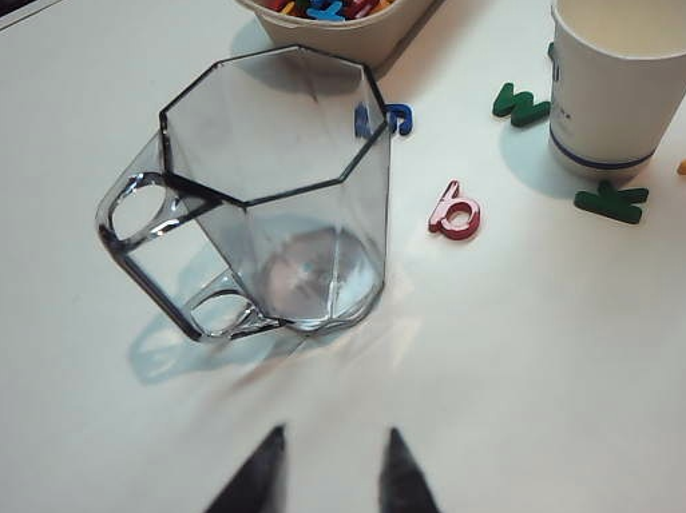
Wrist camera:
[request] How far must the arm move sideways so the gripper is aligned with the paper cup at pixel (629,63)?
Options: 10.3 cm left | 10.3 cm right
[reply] 10.3 cm right
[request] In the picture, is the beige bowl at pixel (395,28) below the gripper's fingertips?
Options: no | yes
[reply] no
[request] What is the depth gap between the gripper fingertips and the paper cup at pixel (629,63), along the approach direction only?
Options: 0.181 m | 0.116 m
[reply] 0.181 m
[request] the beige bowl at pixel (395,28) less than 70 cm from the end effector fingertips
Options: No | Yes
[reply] Yes
